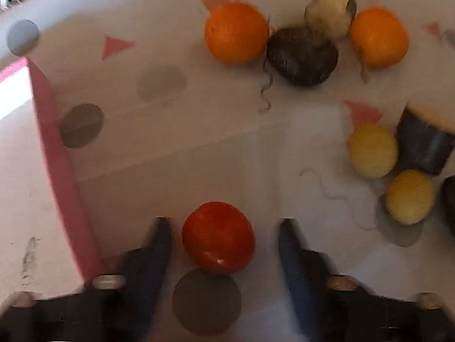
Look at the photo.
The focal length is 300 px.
To fit around the dark round vegetable at (302,55), the fingers should spread 0.041 m.
The dark round vegetable at (302,55) appears at a camera distance of 0.158 m.
Between the tomato at (219,239) and the dark round vegetable at (302,55), the distance is 0.109 m.
The width of the tomato at (219,239) is 0.027 m.
